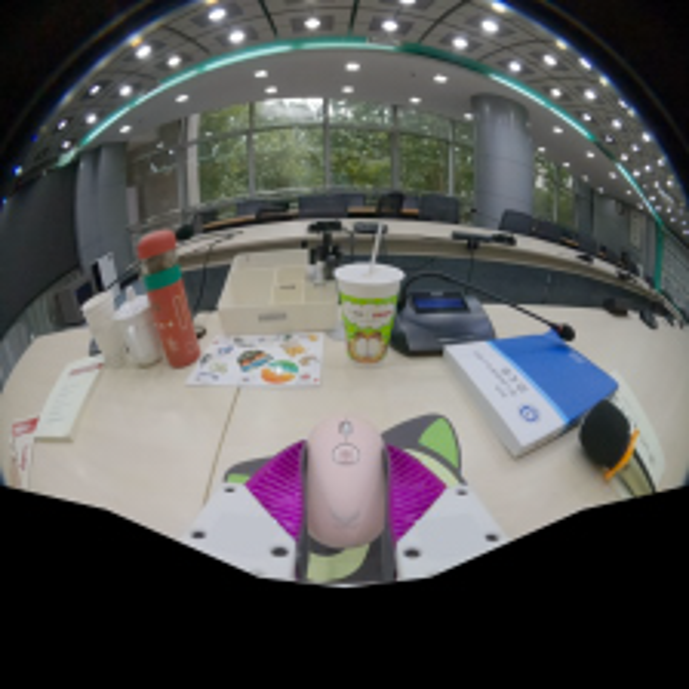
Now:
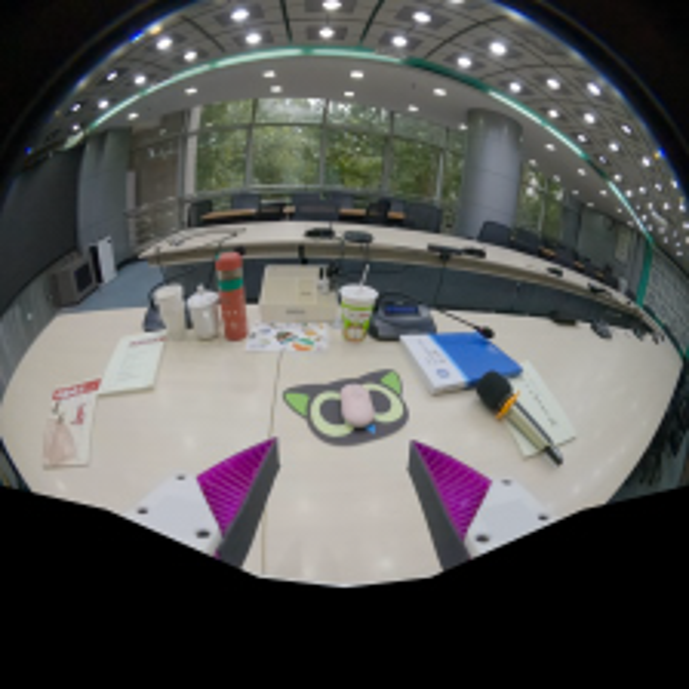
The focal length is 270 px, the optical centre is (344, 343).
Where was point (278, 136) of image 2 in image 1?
[282, 144]
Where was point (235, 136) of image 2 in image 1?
[238, 146]
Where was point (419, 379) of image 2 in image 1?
[489, 429]
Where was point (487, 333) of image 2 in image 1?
[567, 333]
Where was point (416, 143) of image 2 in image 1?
[422, 139]
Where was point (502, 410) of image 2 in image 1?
[618, 465]
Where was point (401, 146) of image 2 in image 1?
[407, 146]
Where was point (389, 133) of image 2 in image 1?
[394, 128]
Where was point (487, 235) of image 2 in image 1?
[508, 225]
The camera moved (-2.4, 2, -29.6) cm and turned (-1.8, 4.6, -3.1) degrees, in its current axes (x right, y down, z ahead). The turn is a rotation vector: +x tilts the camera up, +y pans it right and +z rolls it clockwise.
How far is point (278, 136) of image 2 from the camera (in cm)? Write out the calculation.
Match in image 1: (282, 144)
Lens distortion: too large to triangulate
Estimated depth ≈ 386.8 cm
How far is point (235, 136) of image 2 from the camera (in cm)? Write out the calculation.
Match in image 1: (238, 146)
Lens distortion: too large to triangulate
Estimated depth ≈ 362.7 cm
